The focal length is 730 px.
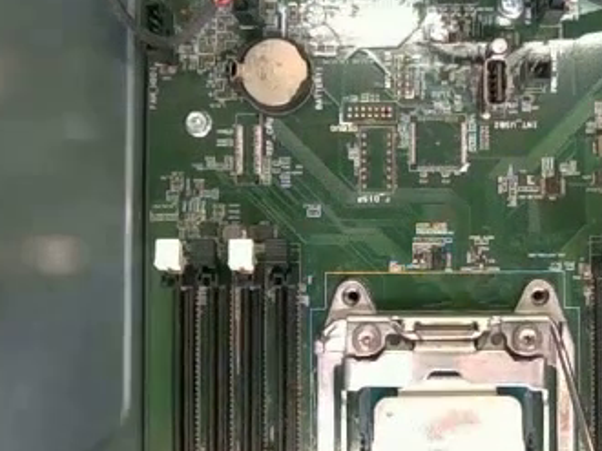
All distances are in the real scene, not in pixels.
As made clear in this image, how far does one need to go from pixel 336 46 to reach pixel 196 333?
0.312 feet

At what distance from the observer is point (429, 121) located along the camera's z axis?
8.46 inches

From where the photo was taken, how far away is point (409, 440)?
0.202 meters

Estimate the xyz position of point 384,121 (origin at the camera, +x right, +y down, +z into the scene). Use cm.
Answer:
(2.5, -3.1, 21.7)

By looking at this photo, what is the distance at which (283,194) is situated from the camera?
221mm

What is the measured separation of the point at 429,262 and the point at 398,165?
3.0cm

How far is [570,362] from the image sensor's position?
0.201 m

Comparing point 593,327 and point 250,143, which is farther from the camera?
point 250,143

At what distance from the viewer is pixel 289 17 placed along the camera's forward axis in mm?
224

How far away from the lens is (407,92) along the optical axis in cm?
21.6

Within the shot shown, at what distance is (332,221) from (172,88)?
63 mm

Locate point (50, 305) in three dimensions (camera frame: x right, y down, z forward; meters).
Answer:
(-0.057, 0.019, 0.177)

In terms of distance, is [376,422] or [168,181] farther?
[168,181]

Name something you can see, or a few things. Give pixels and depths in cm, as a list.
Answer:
- locking lever (588, 444): 19.9 cm
- cpu cover (442, 340): 20.5 cm

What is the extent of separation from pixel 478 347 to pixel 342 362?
40mm

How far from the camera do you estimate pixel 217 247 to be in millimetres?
209

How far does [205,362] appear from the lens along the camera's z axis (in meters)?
0.219
